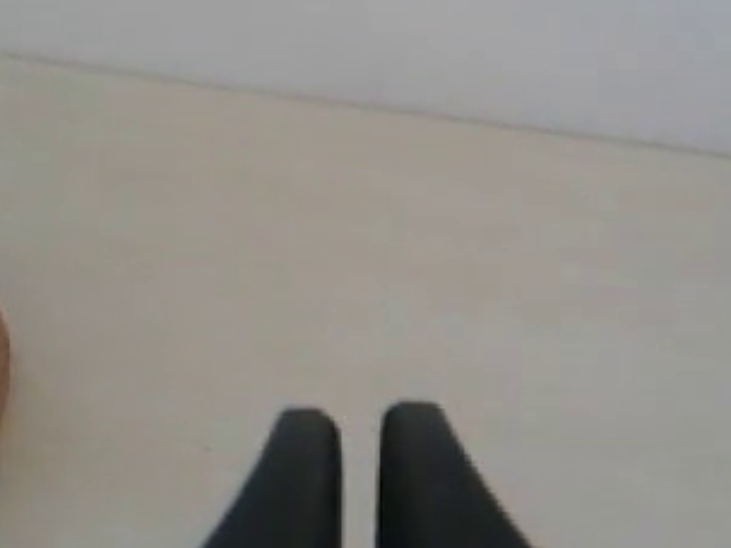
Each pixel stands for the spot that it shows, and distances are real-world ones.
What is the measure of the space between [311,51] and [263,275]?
16.7 cm

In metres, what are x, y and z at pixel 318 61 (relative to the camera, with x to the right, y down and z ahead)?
(-0.032, -0.145, 0.795)

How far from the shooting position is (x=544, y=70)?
0.750 m

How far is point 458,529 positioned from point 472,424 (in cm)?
55.4

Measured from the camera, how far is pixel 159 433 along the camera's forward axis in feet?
2.127

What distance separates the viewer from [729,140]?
754 millimetres

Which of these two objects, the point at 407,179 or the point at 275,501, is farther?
the point at 407,179

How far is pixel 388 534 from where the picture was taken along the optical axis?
0.321 feet

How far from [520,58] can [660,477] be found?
279mm

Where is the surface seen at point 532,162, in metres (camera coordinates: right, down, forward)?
(0.111, -0.074, 0.782)

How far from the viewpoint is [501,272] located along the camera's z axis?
0.715 m

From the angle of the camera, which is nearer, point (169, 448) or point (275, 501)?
point (275, 501)

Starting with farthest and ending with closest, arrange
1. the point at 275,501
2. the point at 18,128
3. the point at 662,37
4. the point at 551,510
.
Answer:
the point at 18,128 > the point at 662,37 > the point at 551,510 > the point at 275,501

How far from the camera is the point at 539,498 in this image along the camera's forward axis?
60.8cm

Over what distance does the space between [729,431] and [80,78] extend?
1.721 ft

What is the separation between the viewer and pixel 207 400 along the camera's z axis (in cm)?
66.2

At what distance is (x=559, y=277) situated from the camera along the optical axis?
2.325ft

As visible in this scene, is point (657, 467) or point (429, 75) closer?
point (657, 467)

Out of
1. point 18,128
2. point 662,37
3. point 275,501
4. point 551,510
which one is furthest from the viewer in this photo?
point 18,128

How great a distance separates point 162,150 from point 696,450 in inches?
15.91

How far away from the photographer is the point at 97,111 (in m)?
0.846

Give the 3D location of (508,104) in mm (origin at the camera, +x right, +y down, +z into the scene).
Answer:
(95, -113, 780)

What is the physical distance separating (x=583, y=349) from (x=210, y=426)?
8.29 inches
